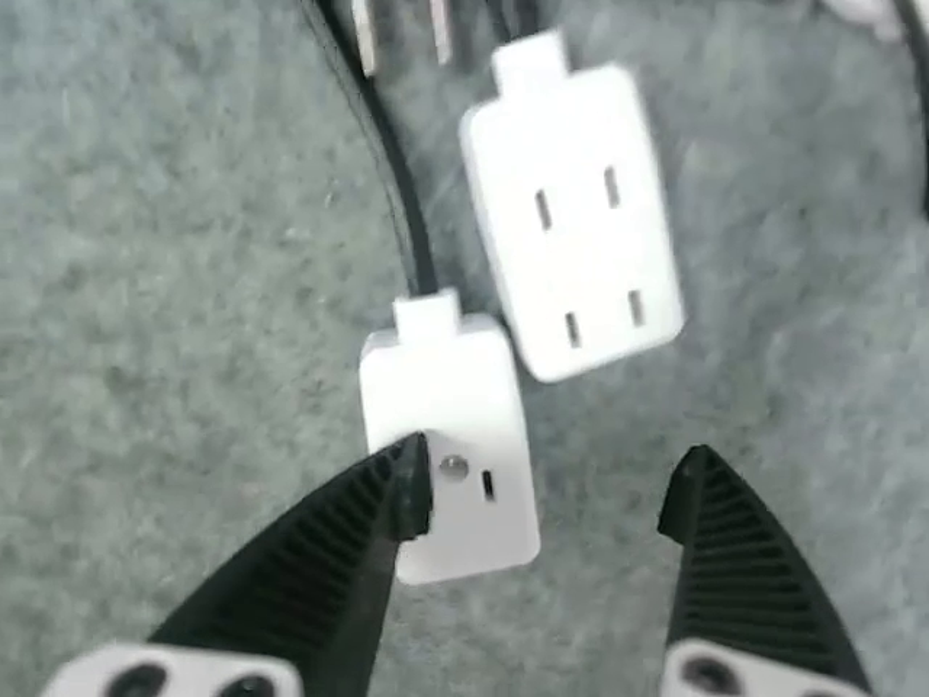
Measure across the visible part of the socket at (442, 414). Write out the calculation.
True size ≈ 5.5 cm
Endpoints: (421, 298), (472, 574)
Apparent size = √((472 − 421)² + (574 − 298)²) = 281 px
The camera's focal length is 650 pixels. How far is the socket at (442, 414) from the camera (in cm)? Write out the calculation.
Distance = focal length × true size ÷ apparent size = 650 × 5.5 ÷ 281 = 12.7 cm
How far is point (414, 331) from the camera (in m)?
0.118
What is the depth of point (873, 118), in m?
0.134
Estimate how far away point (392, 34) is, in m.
0.117
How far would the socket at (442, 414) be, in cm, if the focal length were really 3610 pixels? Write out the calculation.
Distance = focal length × true size ÷ apparent size = 3610 × 5.5 ÷ 281 = 70.7 cm
